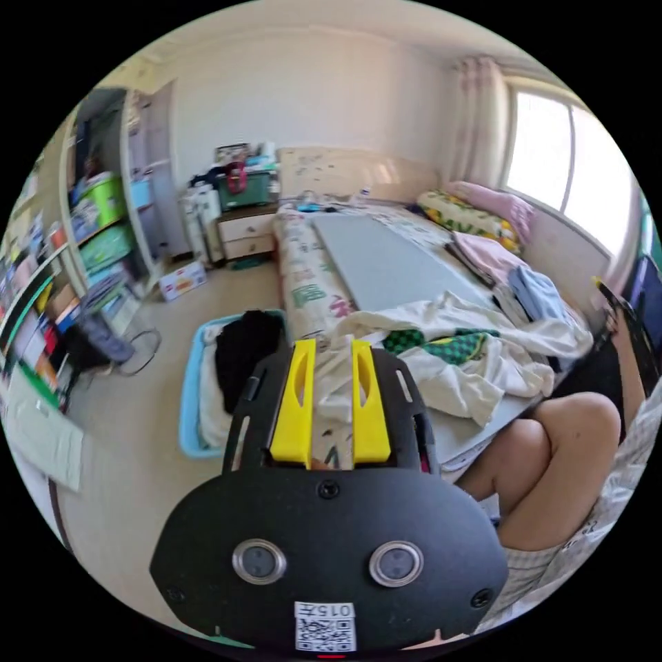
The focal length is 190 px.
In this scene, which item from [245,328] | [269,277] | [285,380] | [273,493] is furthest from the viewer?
[269,277]

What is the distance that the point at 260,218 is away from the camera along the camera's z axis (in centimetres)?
137.5

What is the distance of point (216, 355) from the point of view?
62.4 centimetres

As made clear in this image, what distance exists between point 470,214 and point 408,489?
1.84 meters

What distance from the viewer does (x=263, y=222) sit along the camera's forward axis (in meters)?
1.41

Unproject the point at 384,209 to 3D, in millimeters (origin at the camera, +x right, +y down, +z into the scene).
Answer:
(498, -1273, 1659)

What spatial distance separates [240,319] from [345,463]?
0.67m

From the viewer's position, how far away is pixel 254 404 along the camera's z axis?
76mm

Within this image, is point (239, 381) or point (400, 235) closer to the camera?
point (239, 381)

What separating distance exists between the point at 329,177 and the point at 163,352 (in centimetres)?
217.9

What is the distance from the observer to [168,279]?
1200 mm

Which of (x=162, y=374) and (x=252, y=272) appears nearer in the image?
(x=162, y=374)

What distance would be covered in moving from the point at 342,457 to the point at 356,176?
7.991 ft

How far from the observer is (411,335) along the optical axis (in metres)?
0.34

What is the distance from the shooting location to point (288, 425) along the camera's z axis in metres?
0.07

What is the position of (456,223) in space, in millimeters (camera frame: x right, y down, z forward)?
(998, -926, 1244)

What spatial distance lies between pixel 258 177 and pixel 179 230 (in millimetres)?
1103

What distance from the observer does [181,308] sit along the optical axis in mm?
1222

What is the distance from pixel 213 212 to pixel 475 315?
195.9 centimetres

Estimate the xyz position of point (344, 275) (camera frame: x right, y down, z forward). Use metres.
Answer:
(0.031, -0.192, 0.591)

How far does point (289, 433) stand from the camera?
67 mm

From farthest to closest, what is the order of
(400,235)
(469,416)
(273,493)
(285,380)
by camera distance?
(400,235)
(469,416)
(285,380)
(273,493)

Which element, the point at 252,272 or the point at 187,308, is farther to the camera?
the point at 252,272
